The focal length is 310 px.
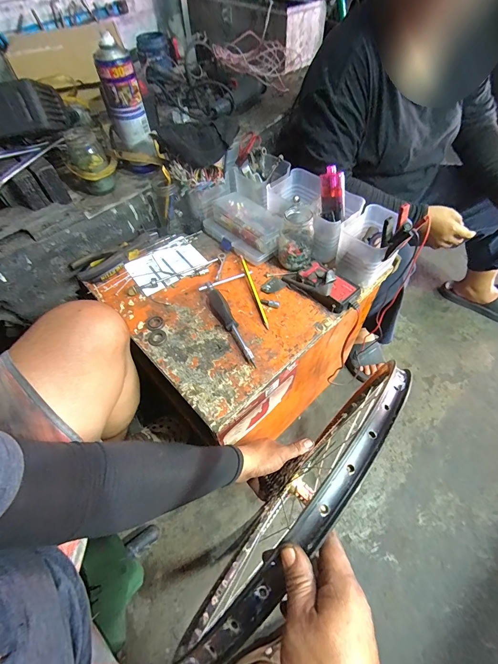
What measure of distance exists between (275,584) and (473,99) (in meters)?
1.015

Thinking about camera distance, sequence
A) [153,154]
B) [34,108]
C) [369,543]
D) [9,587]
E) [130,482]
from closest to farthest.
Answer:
[9,587] → [130,482] → [34,108] → [153,154] → [369,543]

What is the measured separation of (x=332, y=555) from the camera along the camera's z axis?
0.275 meters

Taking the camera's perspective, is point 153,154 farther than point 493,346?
No

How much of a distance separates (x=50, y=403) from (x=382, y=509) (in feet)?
2.598

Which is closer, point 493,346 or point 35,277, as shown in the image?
point 35,277

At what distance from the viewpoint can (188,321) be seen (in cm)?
54.5

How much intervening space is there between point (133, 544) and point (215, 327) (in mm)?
589

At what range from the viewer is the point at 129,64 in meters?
0.536

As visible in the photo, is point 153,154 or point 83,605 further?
point 153,154

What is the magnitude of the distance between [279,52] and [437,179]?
21.34 inches

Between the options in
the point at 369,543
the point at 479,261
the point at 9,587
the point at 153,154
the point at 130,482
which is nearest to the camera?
the point at 9,587

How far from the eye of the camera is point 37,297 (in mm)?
593

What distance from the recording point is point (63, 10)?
87.1 centimetres

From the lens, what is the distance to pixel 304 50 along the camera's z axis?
3.208 ft

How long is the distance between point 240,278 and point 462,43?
0.621 meters

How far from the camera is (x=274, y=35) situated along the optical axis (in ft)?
3.019

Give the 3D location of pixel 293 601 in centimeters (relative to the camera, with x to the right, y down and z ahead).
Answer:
(3.6, 22.1, 25.1)

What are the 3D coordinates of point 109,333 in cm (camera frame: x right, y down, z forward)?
(-19.1, 0.2, 42.2)

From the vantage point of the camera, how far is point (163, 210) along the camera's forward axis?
2.132 feet

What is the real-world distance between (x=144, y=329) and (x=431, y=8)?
791 mm

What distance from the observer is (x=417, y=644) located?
64.0 cm

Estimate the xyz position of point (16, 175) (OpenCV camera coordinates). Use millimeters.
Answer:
(-391, -263, 516)
